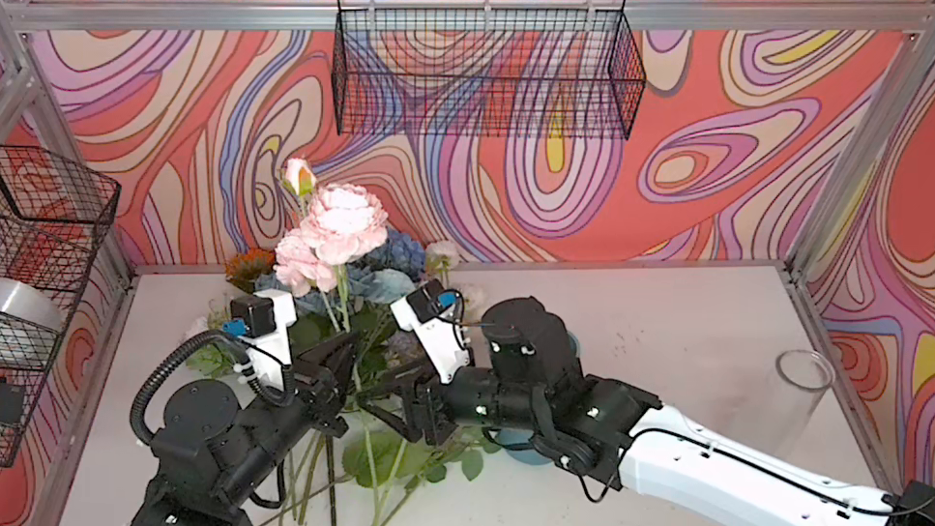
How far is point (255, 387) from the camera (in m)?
0.619
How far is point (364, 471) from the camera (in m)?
0.941
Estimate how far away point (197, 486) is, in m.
0.554
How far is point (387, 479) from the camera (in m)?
0.924
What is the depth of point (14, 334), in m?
0.729
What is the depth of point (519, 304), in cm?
61.8
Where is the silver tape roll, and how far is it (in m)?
(20, 323), 0.712 m
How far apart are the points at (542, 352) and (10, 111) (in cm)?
75.6
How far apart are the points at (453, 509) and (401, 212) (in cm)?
51.0
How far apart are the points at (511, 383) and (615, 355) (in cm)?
56.0
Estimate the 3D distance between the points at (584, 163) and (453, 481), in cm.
55.1
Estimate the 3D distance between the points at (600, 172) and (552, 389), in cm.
65.8
